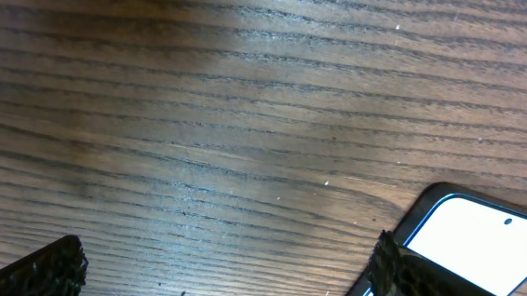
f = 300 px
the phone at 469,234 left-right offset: right 10.1 cm
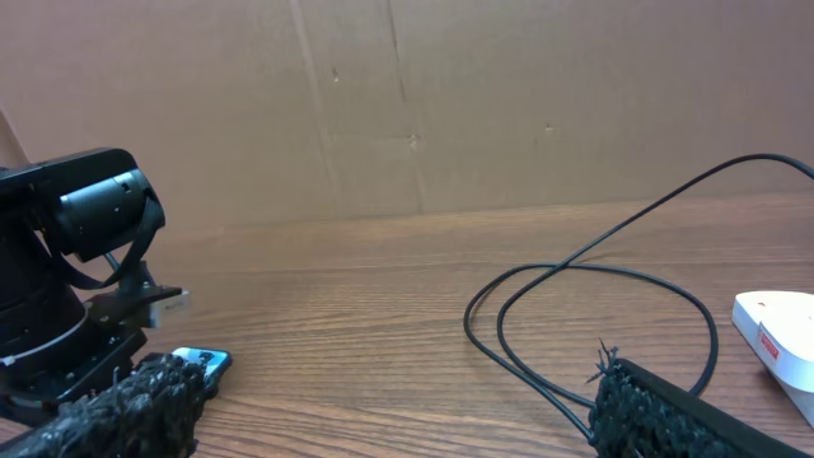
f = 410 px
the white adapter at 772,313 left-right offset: right 26.4 cm
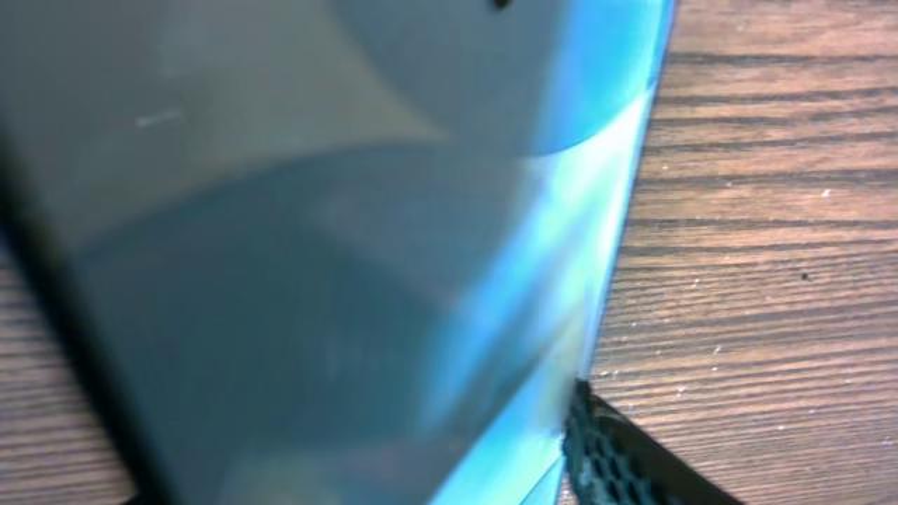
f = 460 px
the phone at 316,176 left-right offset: left 2.1 cm
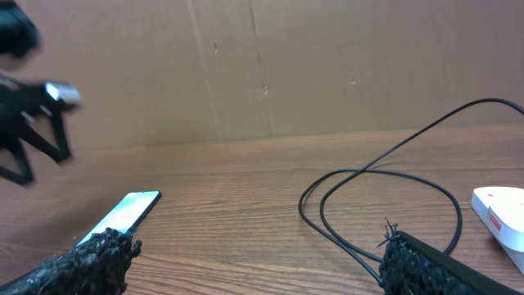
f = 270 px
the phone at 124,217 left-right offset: left 22.8 cm
